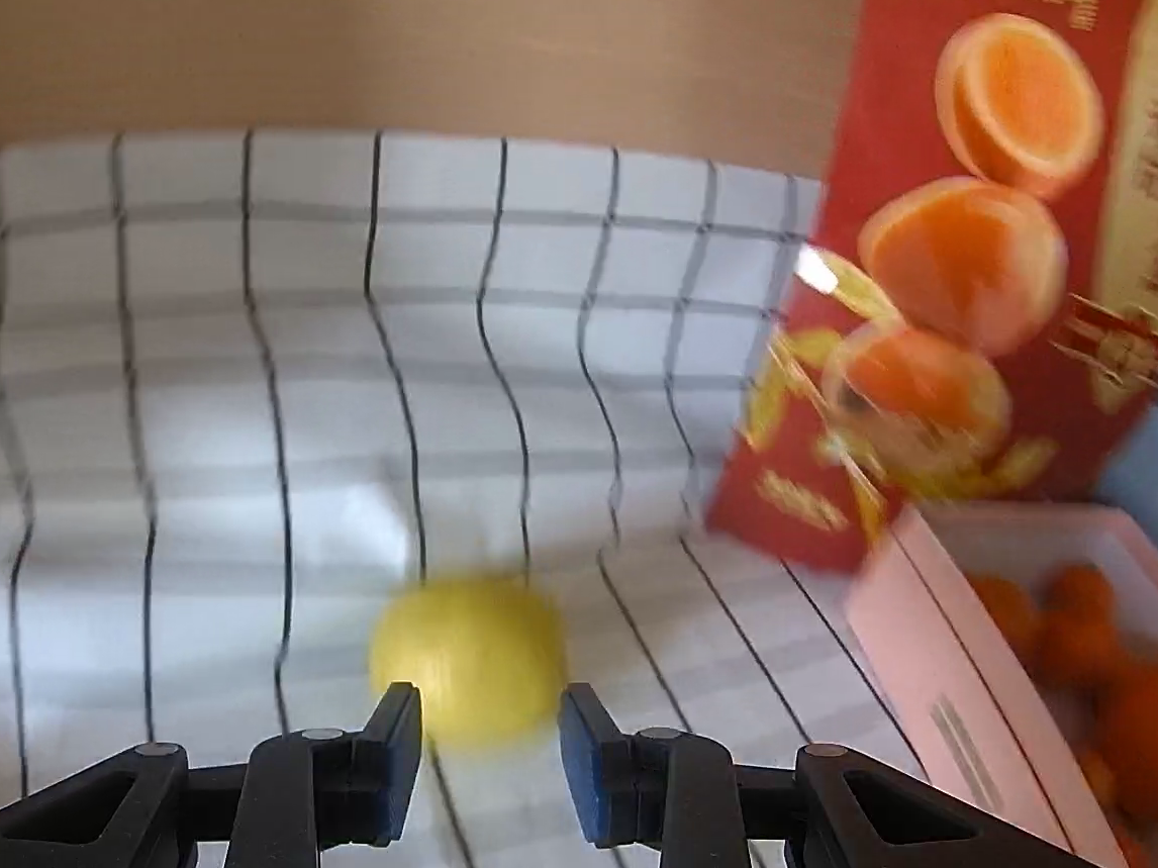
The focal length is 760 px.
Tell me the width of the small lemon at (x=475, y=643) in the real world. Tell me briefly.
Around 6.0 centimeters across.
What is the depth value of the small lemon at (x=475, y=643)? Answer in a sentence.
It's roughly 22.0 centimeters from the lens.
